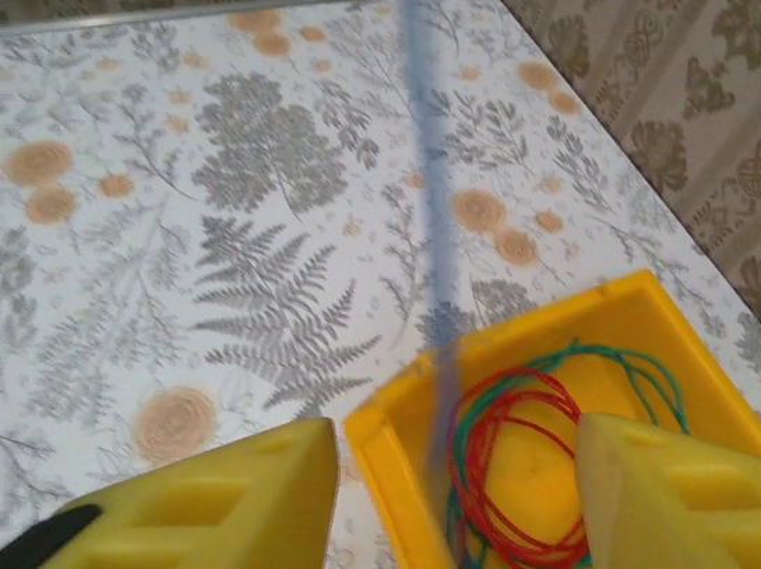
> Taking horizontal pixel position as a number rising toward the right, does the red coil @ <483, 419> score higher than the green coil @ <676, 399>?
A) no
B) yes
A
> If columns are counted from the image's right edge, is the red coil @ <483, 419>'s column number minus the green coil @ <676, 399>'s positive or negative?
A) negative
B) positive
B
